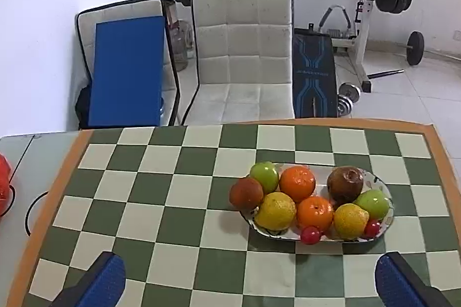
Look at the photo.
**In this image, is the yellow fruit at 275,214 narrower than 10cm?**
yes

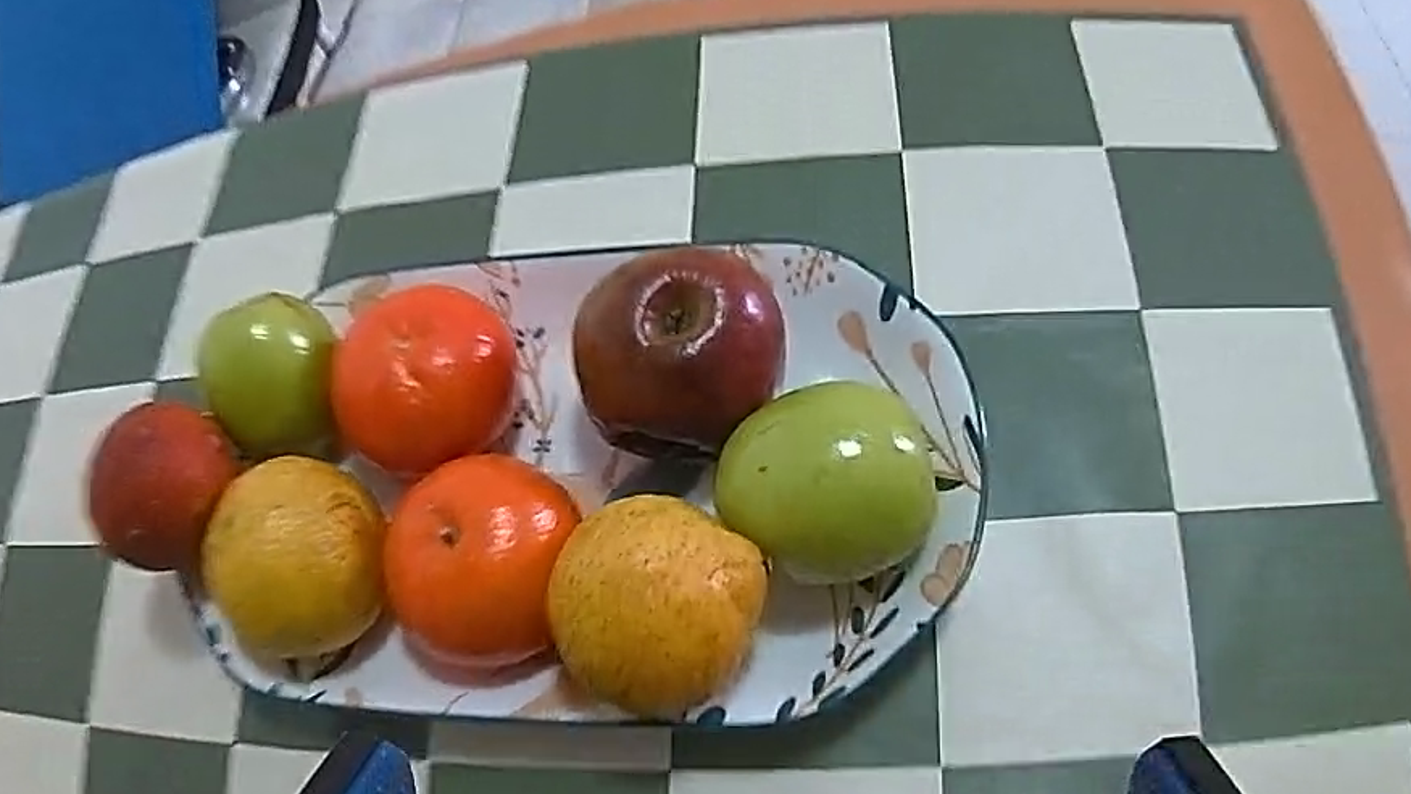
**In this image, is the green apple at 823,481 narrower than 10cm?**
yes

